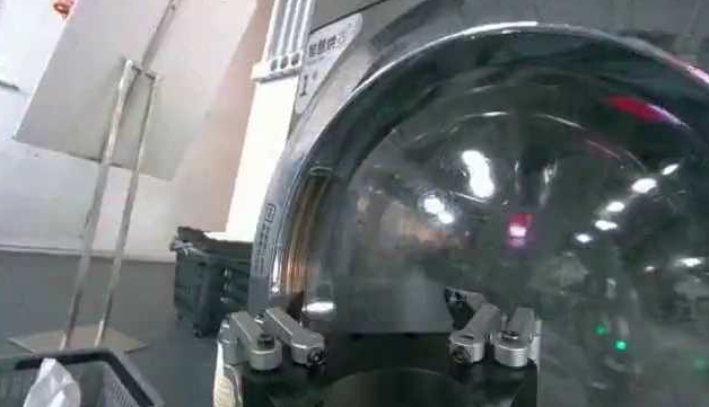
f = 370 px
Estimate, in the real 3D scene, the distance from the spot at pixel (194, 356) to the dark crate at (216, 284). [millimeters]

302 mm.

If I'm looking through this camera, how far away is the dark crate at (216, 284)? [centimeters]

157.0 cm.

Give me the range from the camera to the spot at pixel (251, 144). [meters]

2.141 m.

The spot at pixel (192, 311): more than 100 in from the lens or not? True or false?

False.

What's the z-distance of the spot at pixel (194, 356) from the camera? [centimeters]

137.5 cm.

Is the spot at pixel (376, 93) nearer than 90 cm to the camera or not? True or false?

True.

